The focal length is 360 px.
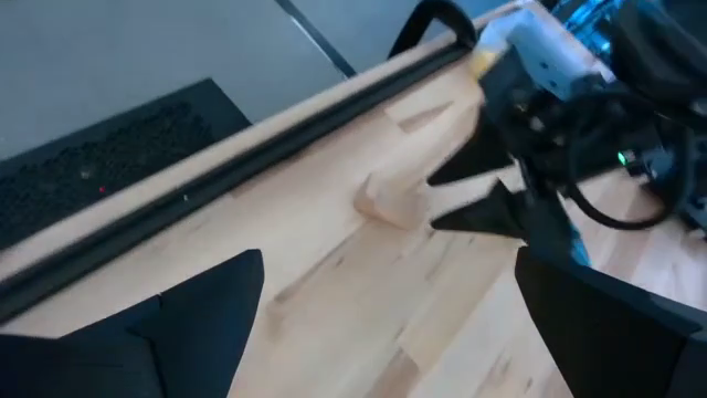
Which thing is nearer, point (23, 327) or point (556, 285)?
point (556, 285)

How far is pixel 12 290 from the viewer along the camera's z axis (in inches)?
8.91

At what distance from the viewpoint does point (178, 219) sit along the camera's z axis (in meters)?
0.288

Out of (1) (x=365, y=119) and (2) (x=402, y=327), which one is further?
(1) (x=365, y=119)

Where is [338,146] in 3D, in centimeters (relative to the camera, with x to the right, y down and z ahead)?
(-1.9, -5.9, 37.4)

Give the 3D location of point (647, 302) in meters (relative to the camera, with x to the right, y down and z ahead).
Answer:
(0.056, 0.019, 0.069)

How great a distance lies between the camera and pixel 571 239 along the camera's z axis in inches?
7.78

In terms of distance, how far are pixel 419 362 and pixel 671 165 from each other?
0.516 meters

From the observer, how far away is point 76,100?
1.127m

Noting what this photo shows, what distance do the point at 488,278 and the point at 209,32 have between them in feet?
4.909

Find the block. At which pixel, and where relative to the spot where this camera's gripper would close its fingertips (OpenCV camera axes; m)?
(393, 201), offset (0.027, -0.020, 0.258)

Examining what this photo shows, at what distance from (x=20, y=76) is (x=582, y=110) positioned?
4.961ft

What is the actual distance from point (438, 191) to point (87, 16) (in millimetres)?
1523

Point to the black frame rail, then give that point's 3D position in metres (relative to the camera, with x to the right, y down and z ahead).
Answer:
(276, 144), at (-0.075, -0.054, 0.333)

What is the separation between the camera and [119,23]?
4.275 ft

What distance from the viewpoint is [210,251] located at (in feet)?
0.938

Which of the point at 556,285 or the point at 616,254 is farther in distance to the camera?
the point at 616,254

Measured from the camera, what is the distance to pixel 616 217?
0.480 m

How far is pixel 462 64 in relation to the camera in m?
0.510
